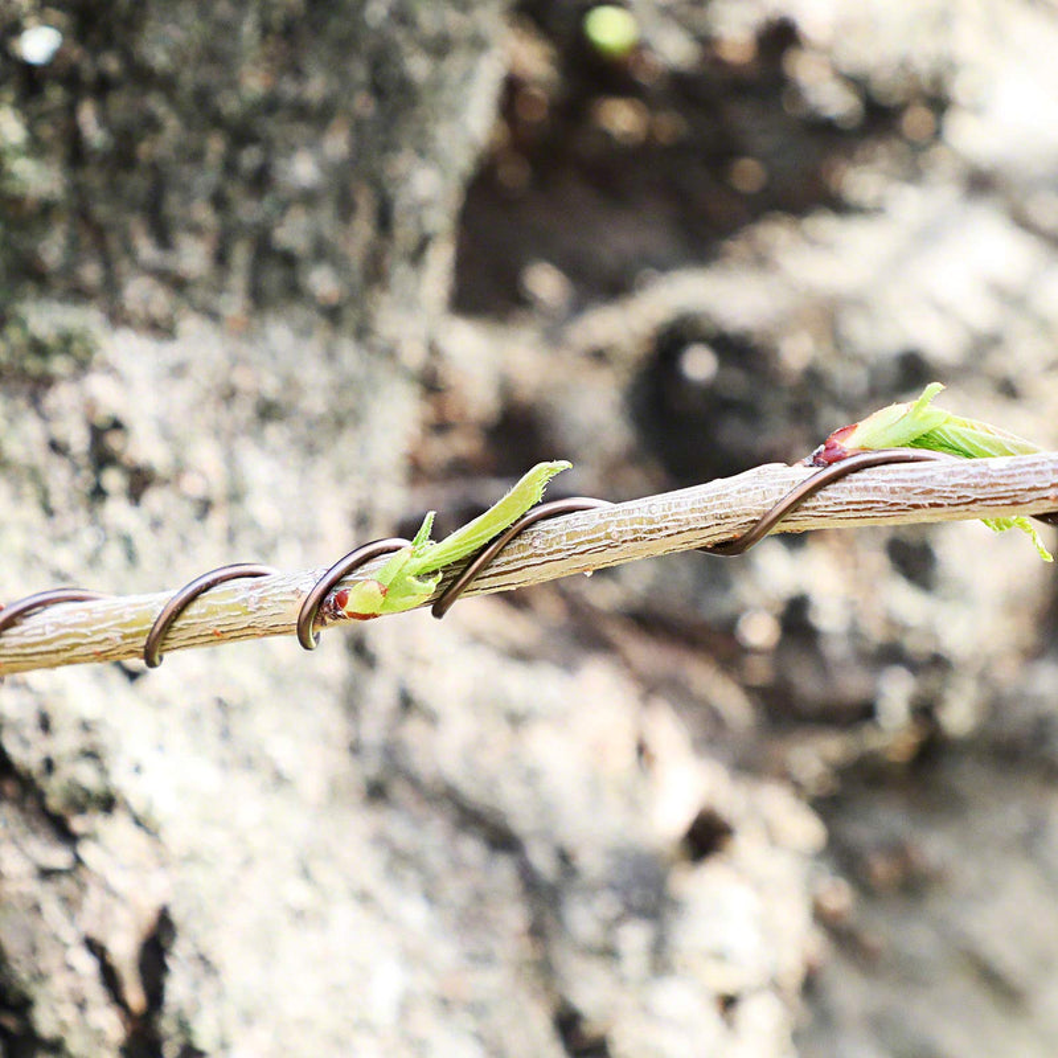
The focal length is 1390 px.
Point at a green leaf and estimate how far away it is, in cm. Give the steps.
Location: (433, 556)
Opposite edges: (348, 616), (570, 463)
Apparent size = sqrt((570 - 348)**2 + (616 - 463)**2) = 270 px
Actual size ~ 3.2 cm
Depth = focal length * actual size / apparent size = 1390 * 3.2 / 270 = 16.5 cm
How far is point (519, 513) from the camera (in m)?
0.164
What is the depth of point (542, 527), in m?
0.166
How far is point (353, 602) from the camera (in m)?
0.166
